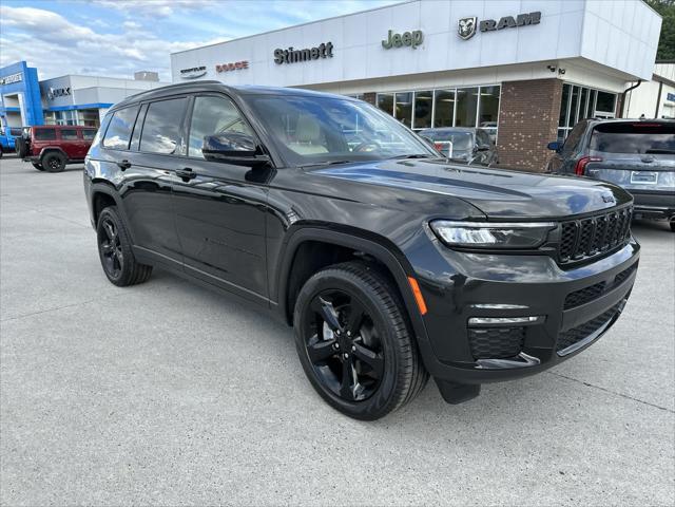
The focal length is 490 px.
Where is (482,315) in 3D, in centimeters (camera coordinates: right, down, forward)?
(62, 26, 210)

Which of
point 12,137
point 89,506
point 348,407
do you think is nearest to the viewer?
point 89,506

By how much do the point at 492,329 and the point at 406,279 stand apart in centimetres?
43

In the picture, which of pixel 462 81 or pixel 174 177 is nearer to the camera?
pixel 174 177

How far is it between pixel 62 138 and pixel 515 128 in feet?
62.2

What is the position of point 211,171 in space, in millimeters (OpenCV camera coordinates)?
(-875, -568, 3406)

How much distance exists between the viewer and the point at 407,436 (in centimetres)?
259

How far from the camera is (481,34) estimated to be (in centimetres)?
1614

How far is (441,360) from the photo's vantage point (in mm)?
2217

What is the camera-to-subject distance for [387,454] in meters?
2.44

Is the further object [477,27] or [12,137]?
[12,137]

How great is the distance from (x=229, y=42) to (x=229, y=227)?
82.3 feet

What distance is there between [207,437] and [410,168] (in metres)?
1.87

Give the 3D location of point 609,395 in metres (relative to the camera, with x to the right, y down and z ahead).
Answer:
(1.65, 0.86, 2.98)

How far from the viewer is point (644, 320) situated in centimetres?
418

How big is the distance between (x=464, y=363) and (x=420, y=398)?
2.90 feet

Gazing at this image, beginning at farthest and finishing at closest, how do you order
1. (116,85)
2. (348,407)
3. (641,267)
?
(116,85) > (641,267) > (348,407)

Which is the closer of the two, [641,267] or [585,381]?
[585,381]

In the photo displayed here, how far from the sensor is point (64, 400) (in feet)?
9.55

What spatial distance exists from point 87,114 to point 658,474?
51590 millimetres

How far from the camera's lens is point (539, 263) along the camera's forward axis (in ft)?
7.01

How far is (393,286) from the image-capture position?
2438 millimetres

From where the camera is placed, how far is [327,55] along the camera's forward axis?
20969 millimetres
